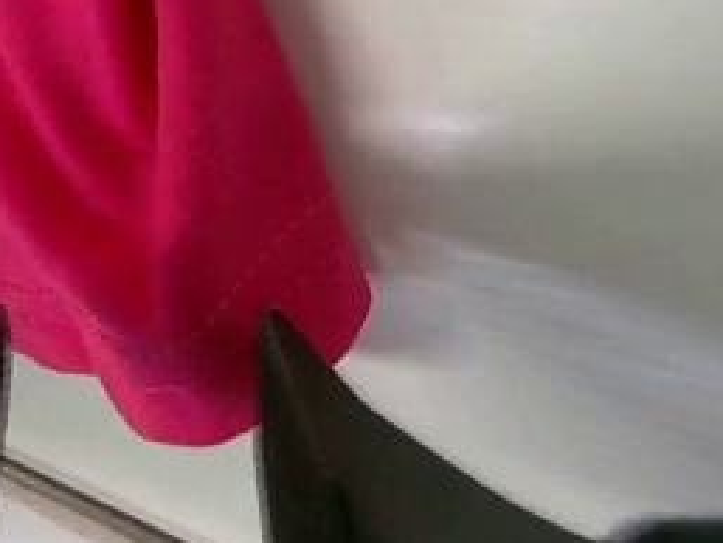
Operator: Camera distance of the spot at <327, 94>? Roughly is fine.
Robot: 15 centimeters
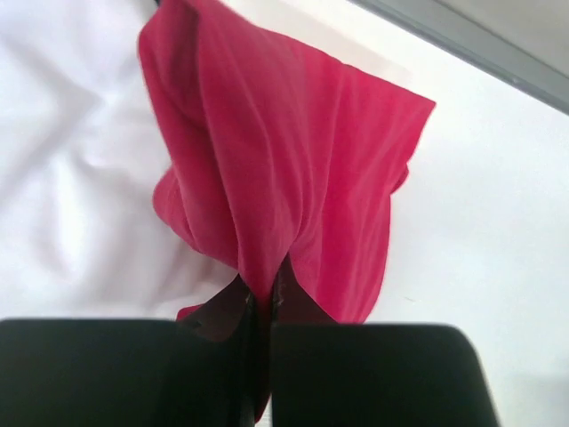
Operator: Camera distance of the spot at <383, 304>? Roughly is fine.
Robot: 32 centimeters
